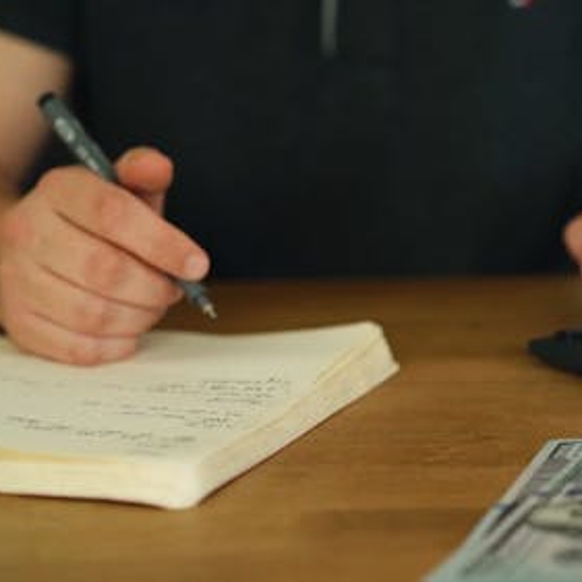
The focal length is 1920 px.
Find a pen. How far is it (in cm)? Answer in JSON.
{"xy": [106, 172], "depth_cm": 84.5}
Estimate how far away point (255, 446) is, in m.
0.705
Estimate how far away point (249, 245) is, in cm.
117.2
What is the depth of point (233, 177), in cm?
115.3
